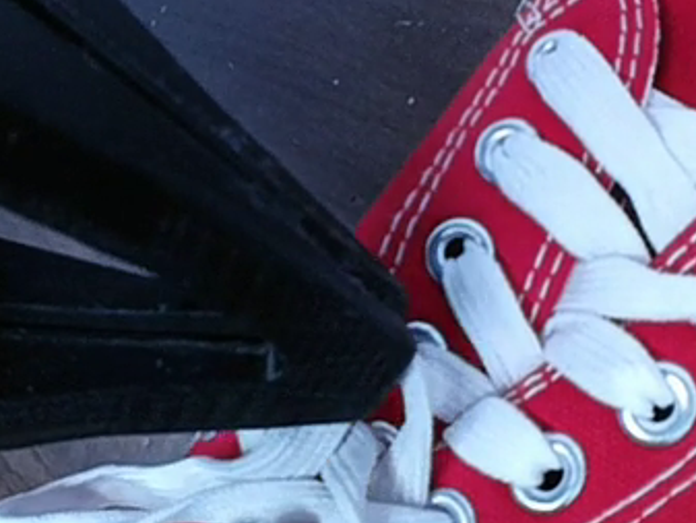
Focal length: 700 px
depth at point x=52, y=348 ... 7 cm
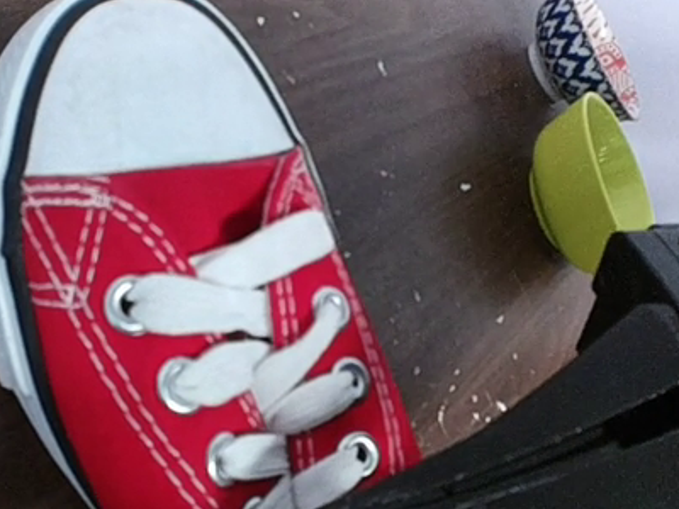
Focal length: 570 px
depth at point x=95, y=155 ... 9 cm
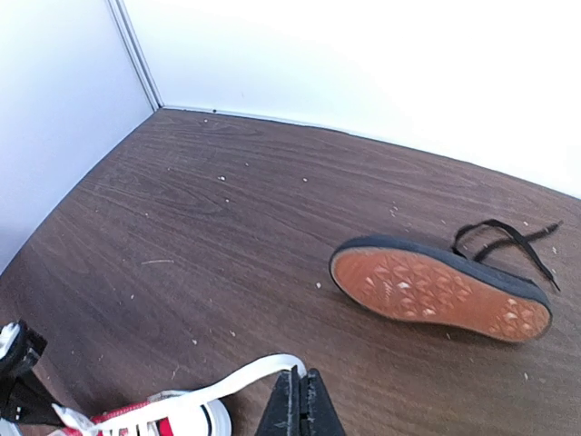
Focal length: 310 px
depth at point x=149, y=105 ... 76 cm
